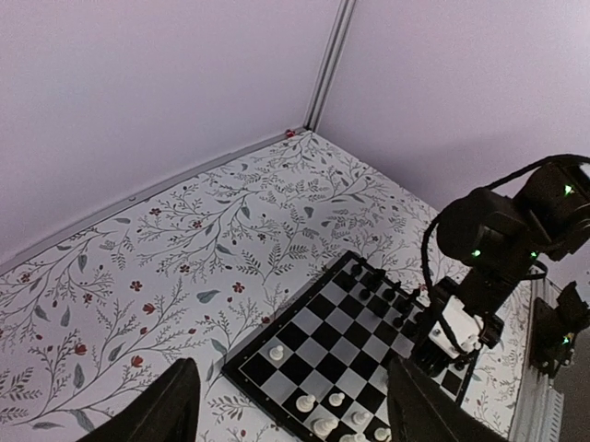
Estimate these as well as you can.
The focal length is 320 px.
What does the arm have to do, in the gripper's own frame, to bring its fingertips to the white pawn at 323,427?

right by 3.3 cm, down by 24.5 cm, forward by 10.0 cm

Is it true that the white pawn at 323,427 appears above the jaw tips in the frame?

no

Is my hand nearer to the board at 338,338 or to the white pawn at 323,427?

the white pawn

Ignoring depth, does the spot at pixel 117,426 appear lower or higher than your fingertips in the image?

lower

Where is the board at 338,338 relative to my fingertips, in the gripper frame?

right by 5.9 cm, down by 22.0 cm, forward by 21.7 cm

